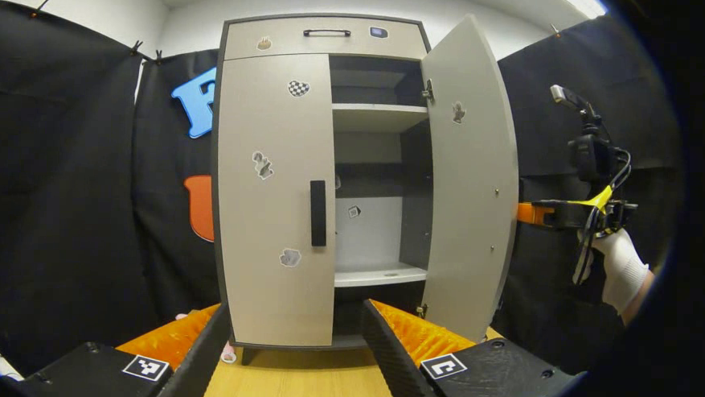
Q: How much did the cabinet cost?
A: I can't tell the cabinet's price from a photo.
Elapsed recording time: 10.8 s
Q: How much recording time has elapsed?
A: The elapsed recording time is 10.8 seconds.
Q: In terms of distance to the camera, which is greater: the surface at (300, 51) or the surface at (133, 92)?
A: surface at (133, 92)
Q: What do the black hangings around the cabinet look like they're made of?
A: Some kind of fabric
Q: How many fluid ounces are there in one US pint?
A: One US pint is 16 US fluid ounces.
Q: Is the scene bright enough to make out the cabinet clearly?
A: Yes, it's well lit
